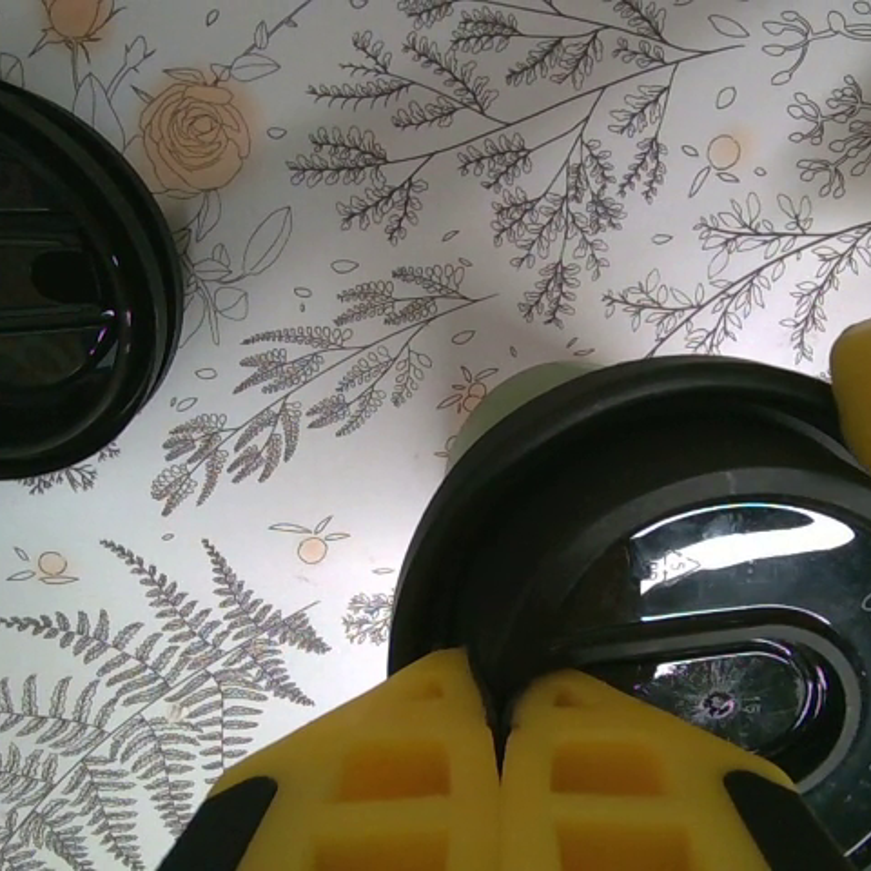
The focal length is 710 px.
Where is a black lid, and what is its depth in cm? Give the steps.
Position in the image: (42, 285)
Edges: (40, 98), (40, 472)
Apparent size = 472 - 98 = 374 px
Physical size: about 8.3 cm
Distance from the camera = focal length * physical size / apparent size = 710 * 8.3 / 374 = 15.8 cm
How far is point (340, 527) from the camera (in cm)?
20.6
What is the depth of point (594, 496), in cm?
8.3
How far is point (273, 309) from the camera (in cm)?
19.0
